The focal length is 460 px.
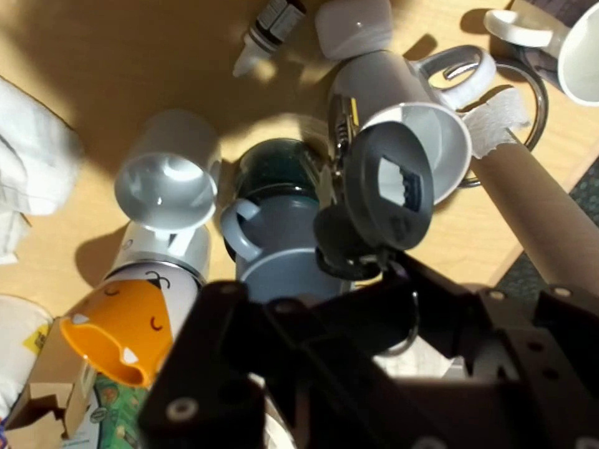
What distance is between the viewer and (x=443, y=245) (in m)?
0.524

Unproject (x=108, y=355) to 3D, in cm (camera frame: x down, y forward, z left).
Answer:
(10.7, 37.8, 15.5)

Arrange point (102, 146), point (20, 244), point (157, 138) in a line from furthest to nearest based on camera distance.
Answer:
1. point (20, 244)
2. point (102, 146)
3. point (157, 138)

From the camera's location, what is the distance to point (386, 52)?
1.221ft

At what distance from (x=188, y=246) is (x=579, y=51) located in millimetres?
368

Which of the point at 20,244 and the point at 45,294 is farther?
the point at 45,294

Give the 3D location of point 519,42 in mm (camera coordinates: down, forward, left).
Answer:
(-127, 316, -154)

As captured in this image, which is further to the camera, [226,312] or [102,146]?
[102,146]

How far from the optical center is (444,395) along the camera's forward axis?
8.9cm

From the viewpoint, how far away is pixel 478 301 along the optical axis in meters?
0.120

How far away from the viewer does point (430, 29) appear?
0.375 m

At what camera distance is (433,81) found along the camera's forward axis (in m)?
0.395

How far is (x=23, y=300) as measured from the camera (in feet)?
1.708

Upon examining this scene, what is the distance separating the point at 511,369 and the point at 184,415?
63 mm

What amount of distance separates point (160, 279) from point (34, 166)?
146 millimetres

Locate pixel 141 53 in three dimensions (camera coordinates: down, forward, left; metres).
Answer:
(-0.136, 0.370, 0.126)

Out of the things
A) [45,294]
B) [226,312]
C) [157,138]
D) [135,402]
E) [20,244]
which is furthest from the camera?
[135,402]

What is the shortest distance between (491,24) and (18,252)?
1.610ft

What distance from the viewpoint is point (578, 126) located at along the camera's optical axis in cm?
44.3

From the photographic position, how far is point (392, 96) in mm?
296

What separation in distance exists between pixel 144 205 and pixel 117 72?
0.365 feet

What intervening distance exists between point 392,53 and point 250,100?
12.5 cm

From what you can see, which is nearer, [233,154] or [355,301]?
[355,301]
